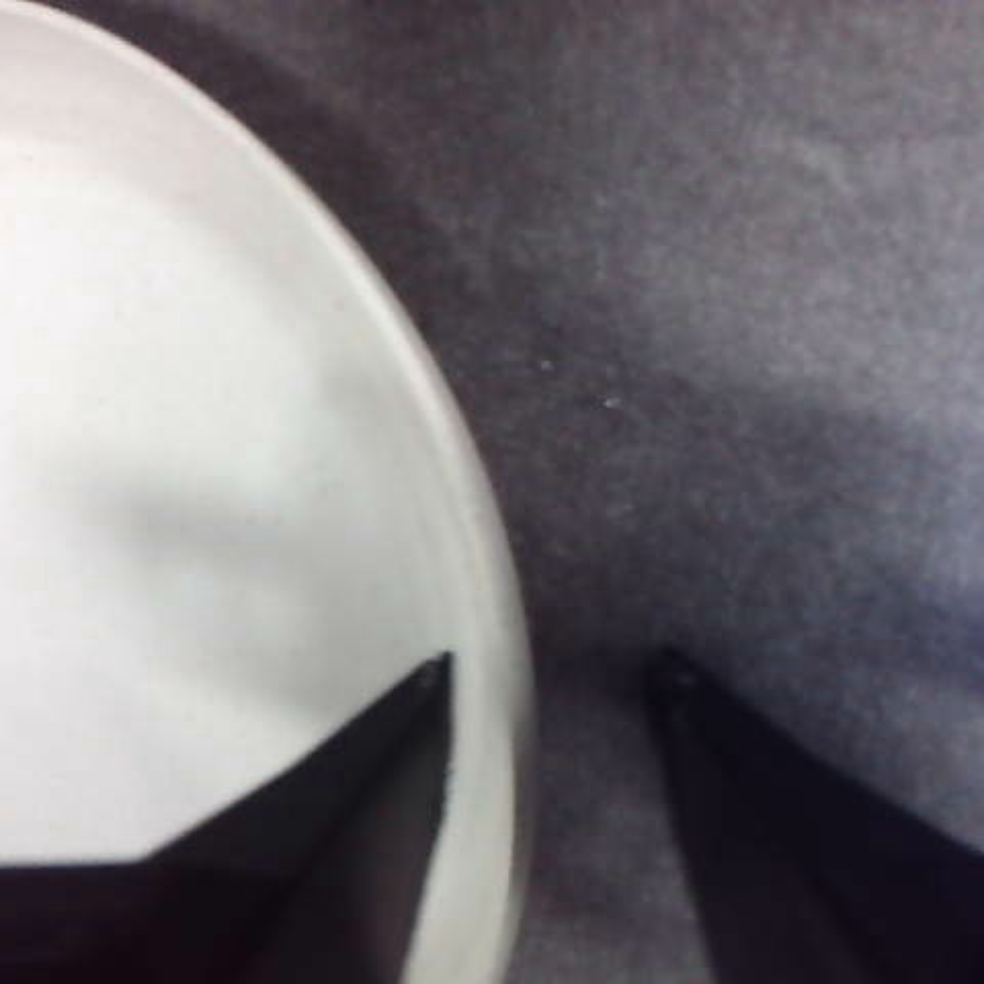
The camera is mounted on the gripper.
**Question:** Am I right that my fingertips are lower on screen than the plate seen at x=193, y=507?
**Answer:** Yes.

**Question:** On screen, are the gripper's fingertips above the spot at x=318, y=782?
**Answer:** Yes.

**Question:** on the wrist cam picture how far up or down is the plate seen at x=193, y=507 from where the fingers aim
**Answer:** Up by 0.019 m.

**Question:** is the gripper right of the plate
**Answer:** Yes.

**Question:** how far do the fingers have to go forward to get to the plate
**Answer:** 0.021 m.

